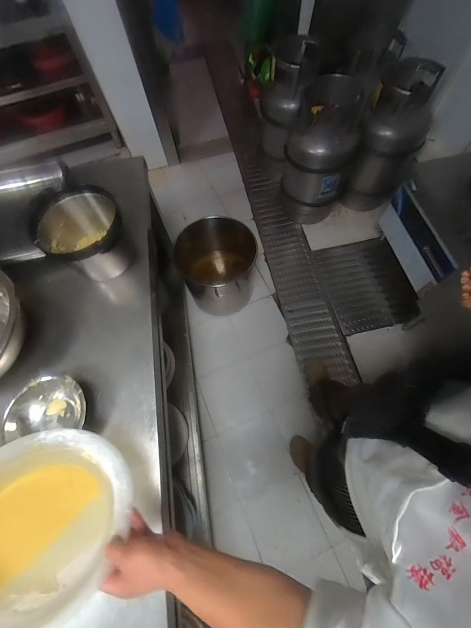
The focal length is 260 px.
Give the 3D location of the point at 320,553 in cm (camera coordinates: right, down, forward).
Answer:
(33.9, 95.8, 103.4)

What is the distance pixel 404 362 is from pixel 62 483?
136.5 centimetres

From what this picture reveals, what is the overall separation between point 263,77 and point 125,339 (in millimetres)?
1658

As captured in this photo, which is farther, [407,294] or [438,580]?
[407,294]

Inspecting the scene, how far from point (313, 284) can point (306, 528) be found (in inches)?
45.55

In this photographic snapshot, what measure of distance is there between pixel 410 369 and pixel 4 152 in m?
2.62

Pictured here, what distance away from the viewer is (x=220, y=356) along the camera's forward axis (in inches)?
53.48

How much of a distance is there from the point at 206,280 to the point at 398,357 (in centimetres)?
108.2

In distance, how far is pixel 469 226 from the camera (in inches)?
43.47

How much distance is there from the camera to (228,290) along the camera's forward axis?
115.1cm

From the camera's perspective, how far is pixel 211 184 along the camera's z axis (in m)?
1.76

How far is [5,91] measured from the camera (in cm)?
145.9

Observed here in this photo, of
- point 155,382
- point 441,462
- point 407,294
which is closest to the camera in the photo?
point 441,462

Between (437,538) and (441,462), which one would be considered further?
(441,462)

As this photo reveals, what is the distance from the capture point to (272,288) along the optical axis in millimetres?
1523

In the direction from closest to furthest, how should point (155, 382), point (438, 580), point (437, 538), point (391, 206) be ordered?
point (438, 580) < point (437, 538) < point (155, 382) < point (391, 206)

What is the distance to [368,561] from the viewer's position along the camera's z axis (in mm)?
413

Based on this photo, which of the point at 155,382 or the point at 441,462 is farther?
the point at 155,382

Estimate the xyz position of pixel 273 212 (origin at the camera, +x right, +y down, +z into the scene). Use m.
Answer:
(0.240, -0.645, 1.651)

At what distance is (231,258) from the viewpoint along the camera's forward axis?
151.1 centimetres

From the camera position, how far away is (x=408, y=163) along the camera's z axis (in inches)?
48.13

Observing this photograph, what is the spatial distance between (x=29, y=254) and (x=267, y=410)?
115.9 cm

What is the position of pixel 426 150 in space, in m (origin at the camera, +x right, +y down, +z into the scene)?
(0.825, -0.705, 1.117)
